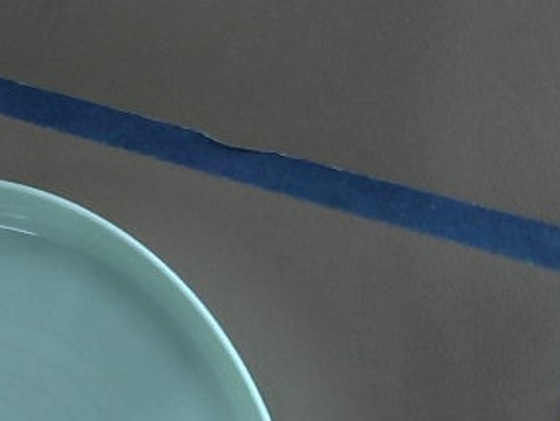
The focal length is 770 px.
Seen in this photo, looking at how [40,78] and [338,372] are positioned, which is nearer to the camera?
[338,372]

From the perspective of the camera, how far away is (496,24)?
19.1 centimetres

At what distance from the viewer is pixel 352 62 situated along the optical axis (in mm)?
195

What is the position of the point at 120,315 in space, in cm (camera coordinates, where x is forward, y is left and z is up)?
(19.3, 4.1, -2.7)

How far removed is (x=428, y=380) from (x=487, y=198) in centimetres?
4.5

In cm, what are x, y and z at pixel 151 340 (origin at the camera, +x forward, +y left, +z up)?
(19.0, 3.2, -3.3)

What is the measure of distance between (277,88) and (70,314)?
0.079 metres

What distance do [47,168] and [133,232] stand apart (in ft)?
0.102

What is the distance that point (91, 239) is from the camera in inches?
7.45

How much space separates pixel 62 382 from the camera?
19.4cm

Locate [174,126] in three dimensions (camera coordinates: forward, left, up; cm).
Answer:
(20.1, 2.8, 2.2)

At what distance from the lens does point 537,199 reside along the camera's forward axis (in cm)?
18.4

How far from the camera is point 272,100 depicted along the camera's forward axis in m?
0.198

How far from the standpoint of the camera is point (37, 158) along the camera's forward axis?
0.207 m

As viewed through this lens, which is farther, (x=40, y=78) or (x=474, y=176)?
(x=40, y=78)

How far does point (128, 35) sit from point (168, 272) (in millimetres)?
69

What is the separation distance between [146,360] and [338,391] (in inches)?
1.89

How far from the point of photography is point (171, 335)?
0.188 m

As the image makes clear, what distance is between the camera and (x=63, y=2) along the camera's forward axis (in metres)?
0.211

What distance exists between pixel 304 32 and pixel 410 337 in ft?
0.263
